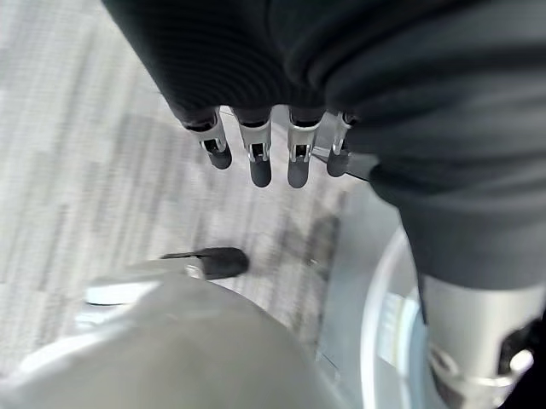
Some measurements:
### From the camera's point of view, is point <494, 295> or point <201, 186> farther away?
point <201, 186>

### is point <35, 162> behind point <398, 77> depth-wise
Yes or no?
Yes

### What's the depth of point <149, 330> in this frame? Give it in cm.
Close to 16.2 centimetres.

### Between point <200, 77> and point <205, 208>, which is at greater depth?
It's point <205, 208>.

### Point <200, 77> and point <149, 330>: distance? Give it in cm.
That's roughly 14.6 centimetres.

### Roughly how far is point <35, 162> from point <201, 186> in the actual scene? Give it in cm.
30.8 centimetres

